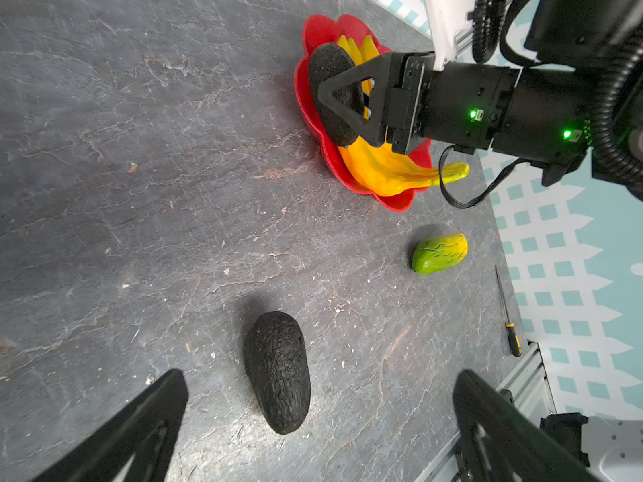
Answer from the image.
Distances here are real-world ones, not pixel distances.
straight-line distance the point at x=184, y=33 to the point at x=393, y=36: 428 millimeters
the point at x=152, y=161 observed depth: 230 millimeters
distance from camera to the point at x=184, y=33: 268 millimeters
